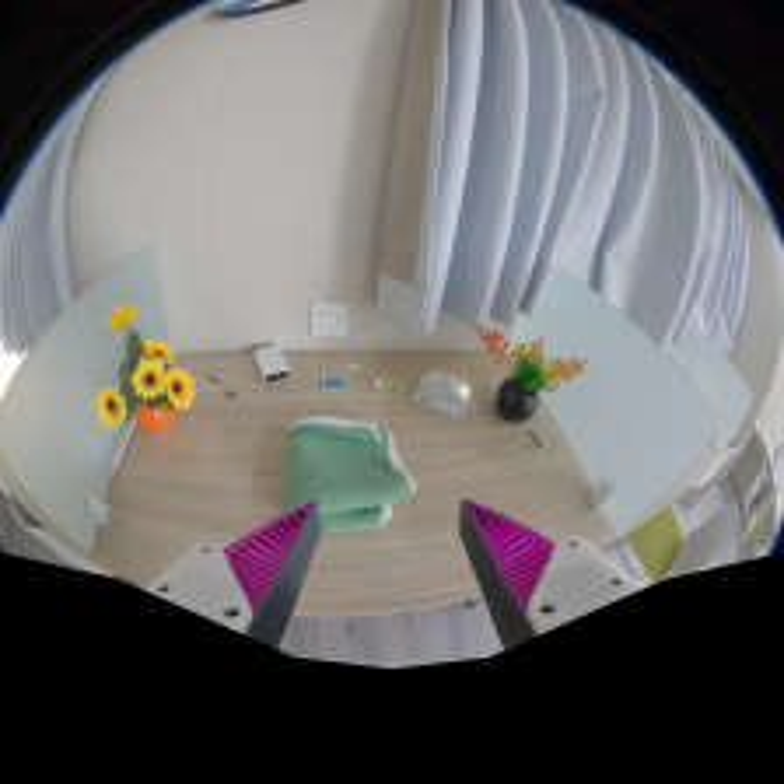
Q: Wider than 7.7 centimeters? I mean the towel near (x=355, y=470). Yes or no?
A: yes
Q: How far is the towel near (x=355, y=470) from where the picture was taken, in centimeters? Tell me briefly.
A: 45.3 centimeters or so.
